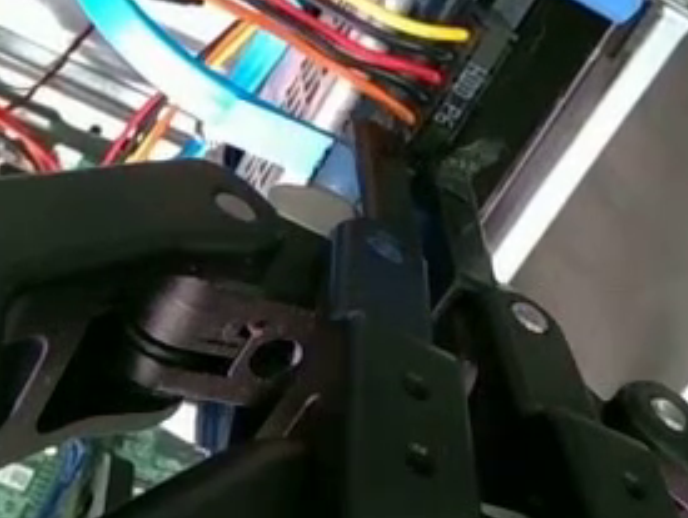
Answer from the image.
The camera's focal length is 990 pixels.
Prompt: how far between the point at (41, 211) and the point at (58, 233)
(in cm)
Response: 0.3

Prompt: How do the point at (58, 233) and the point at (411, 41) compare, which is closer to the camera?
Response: point at (58, 233)

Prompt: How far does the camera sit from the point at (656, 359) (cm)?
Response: 22.3

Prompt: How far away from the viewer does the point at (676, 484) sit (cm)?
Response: 11.0

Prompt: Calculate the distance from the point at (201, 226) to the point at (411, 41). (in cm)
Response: 5.9

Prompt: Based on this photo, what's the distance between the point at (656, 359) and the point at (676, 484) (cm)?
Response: 11.7

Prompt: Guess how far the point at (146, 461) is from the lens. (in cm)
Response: 36.5

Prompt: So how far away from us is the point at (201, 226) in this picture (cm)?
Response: 10.5

